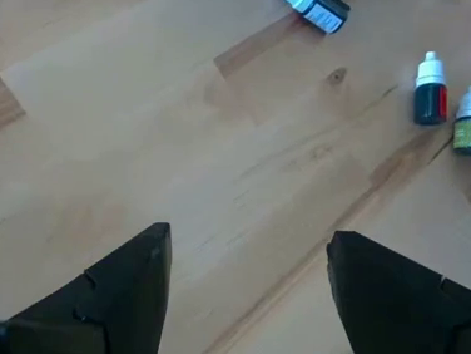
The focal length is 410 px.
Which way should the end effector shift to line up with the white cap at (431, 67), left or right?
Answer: right
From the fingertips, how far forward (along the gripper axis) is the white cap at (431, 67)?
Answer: 17.5 cm
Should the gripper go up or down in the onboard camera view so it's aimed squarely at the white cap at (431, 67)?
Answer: up
